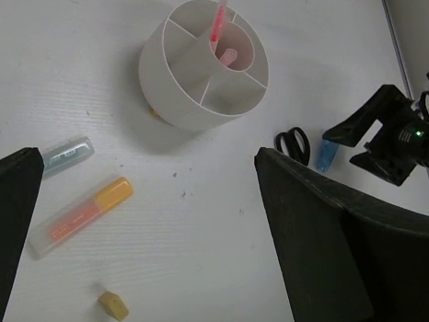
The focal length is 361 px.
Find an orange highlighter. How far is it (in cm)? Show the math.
Location: (82, 212)
Edges: (30, 247), (128, 182)
Size in pixels = sqrt((128 - 30)**2 + (247 - 182)**2) = 118 px
Real size ~ 12.0 cm
Distance from the camera = focal length * real size / size in pixels = 361 * 12.0 / 118 = 36.7 cm
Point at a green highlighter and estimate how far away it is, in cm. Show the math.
Location: (63, 155)
Edges: (60, 145), (70, 166)
Size in pixels = sqrt((70 - 60)**2 + (166 - 145)**2) = 23 px
Real size ~ 2.6 cm
Distance from the camera = focal length * real size / size in pixels = 361 * 2.6 / 23 = 40.8 cm
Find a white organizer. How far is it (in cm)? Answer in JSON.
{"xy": [206, 64], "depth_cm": 39.3}
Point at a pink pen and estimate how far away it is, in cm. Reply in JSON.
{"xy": [217, 23], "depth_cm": 36.6}
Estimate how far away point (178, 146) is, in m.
0.465
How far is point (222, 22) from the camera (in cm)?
36.6
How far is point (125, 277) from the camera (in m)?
0.389
